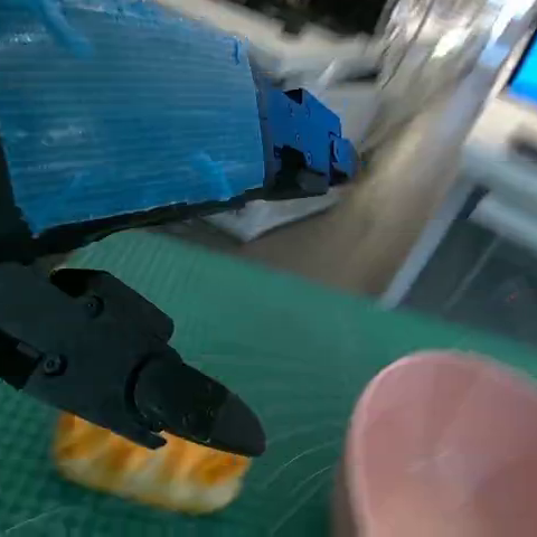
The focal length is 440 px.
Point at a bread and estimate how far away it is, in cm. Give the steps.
Position in the image: (139, 471)
Edges: (54, 441), (239, 491)
Apparent size = sqrt((239 - 54)^2 + (491 - 441)^2) = 192 px
True size: about 10.9 cm
Depth = focal length * true size / apparent size = 440 * 10.9 / 192 = 25.0 cm
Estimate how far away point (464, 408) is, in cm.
31.2
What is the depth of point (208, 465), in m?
0.25
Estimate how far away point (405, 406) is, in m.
0.30
